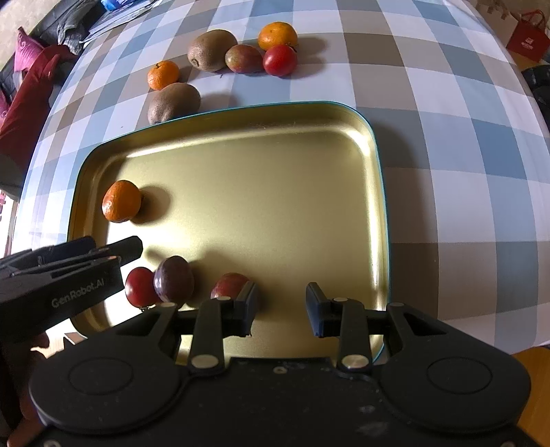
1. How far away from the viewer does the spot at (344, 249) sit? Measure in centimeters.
19.6 centimeters.
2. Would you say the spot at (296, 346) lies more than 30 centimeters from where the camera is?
No.
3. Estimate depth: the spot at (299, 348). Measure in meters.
0.186 meters.
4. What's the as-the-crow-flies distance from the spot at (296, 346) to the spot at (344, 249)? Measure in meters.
0.086 meters.
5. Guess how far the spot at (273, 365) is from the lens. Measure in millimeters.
56 millimeters.
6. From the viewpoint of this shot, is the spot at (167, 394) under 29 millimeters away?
No.
